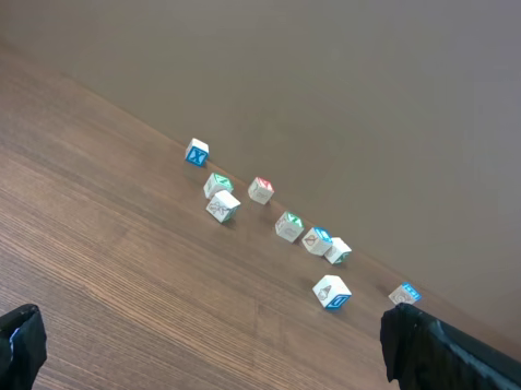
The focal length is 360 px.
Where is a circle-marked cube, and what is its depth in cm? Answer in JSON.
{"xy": [317, 240], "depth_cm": 54.6}
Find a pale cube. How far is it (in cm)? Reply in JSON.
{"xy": [224, 203], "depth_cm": 47.4}
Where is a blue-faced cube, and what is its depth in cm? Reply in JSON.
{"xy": [331, 290], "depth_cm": 44.7}
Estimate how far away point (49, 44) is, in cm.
58.6
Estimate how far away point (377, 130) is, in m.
0.569
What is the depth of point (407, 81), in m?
0.530
